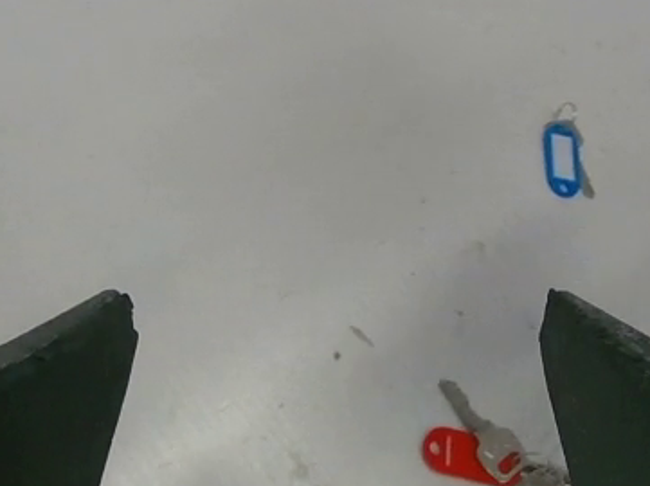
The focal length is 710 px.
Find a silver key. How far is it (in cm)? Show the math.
Location: (501, 443)
Edges: (453, 381), (516, 476)
Size in the image = sqrt((516 - 453)**2 + (476 - 381)**2) = 114 px
Real size ~ 5.1 cm
Distance = focal length * real size / size in the image = 710 * 5.1 / 114 = 31.8 cm
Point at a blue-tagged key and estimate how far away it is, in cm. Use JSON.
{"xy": [560, 137], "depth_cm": 43.4}
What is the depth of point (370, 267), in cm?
35.3
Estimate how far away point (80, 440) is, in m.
0.117
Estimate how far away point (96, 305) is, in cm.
12.9
